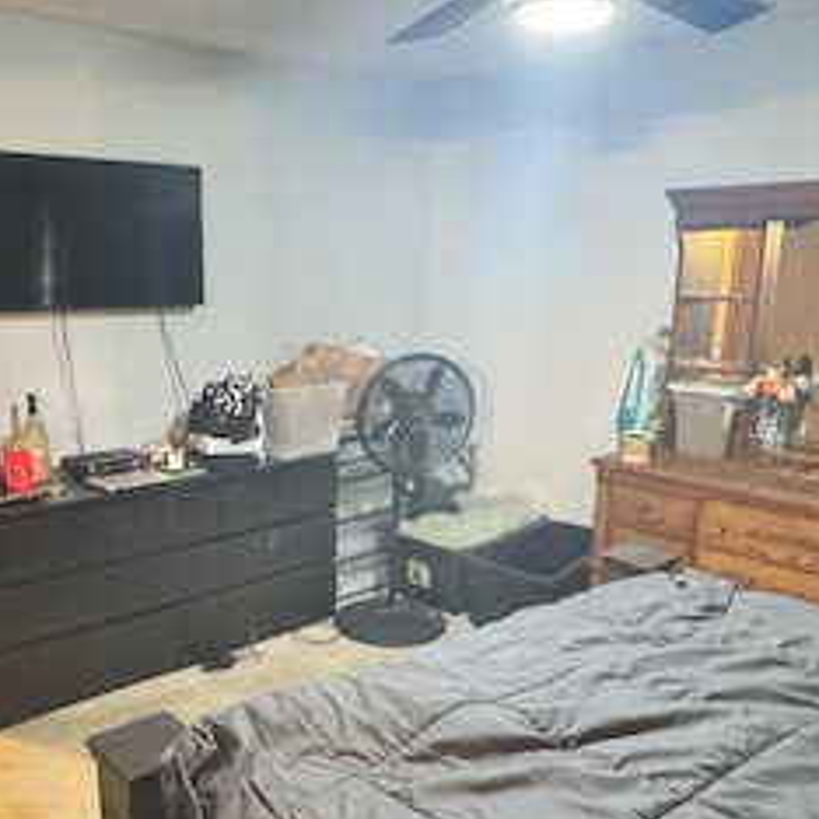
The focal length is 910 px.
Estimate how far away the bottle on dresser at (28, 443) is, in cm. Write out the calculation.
Edge pixels: (23, 397), (47, 482)
True span ~ 30.5 cm
Span in the image = sqrt((47 - 23)**2 + (482 - 397)**2) = 88 px
Depth = focal length * true span / span in the image = 910 * 30.5 / 88 = 315.4 cm
